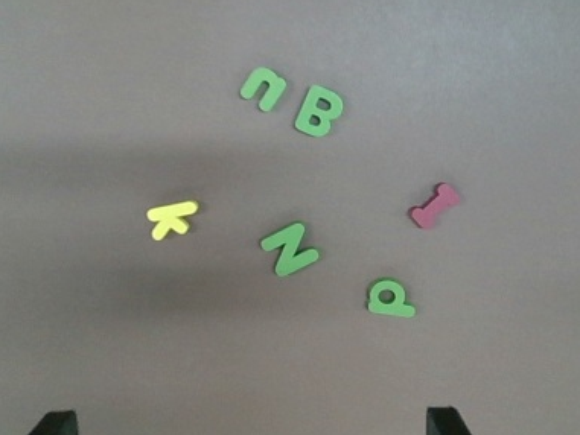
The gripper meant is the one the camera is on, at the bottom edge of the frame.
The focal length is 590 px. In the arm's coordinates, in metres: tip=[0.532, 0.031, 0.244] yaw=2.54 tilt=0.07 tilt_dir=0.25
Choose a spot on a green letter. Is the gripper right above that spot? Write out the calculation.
Green letter: pixel (294, 260)
Spot straight below the gripper: (289, 232)
Gap right in the picture ≈ 0.003 m
Gap up in the picture ≈ -0.020 m
Picture right, in the arm's axes = (cos(yaw), sin(yaw)) = (cos(2.54), sin(2.54)) = (-0.824, 0.566)
Picture up, in the arm's axes = (-sin(yaw), cos(yaw)) = (-0.566, -0.824)
Move = gap right · picture right + gap up · picture up = 0.003 · (-0.824, 0.566) + (-0.020) · (-0.566, -0.824) = (0.009, 0.018) m
Goal = tip + move = (0.532, 0.031) + (0.009, 0.018) = (0.541, 0.049) m
Length of the move = √(0.009² + 0.018²) = 0.02012 m
Lined up (within 0.02 m)? 0.02012 ≥ 0.02, so no
